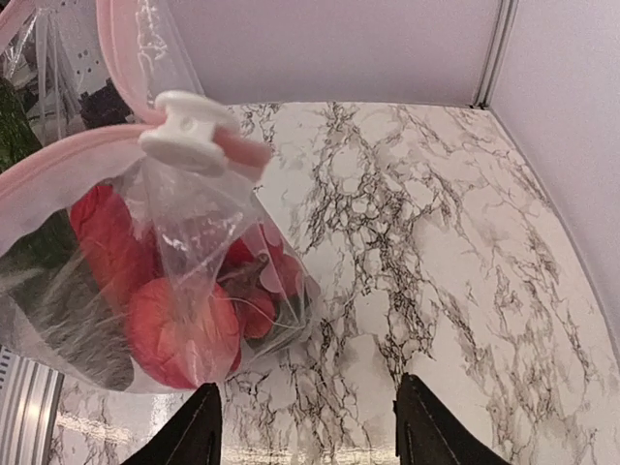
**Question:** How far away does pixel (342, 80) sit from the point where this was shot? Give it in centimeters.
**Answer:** 68.6 cm.

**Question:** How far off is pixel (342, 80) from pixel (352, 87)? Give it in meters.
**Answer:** Approximately 0.028 m.

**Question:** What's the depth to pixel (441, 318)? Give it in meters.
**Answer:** Roughly 0.349 m from the viewpoint.

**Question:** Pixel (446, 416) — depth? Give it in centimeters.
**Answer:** Estimated at 6.9 cm.

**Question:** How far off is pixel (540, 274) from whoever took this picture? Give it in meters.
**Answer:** Close to 0.374 m.

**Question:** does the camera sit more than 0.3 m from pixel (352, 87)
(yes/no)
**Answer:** yes

